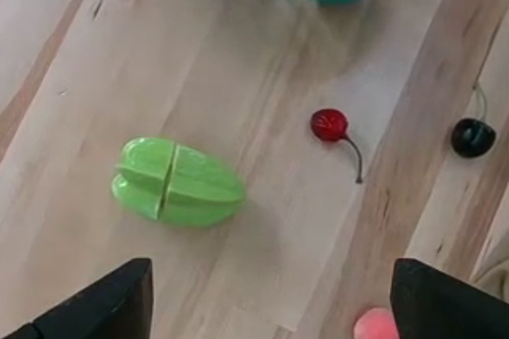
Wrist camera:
1. In which direction, left or right, would the pink ball travel across the frame if it were brought toward the middle?
left
2. Filling the blank in 'the red cherry at (330,122) is to the ___ of the dark cherry at (474,137)', which word makes it true, right or left?
left
3. Drawing a vertical line through the pink ball, how many of the dark cherry at (474,137) and the pink ball lie strictly to its left in the picture: one or none?
none
4. In image coordinates where y increases downward, which object has the bigger y value: the red cherry at (330,122) or the pink ball?
the pink ball
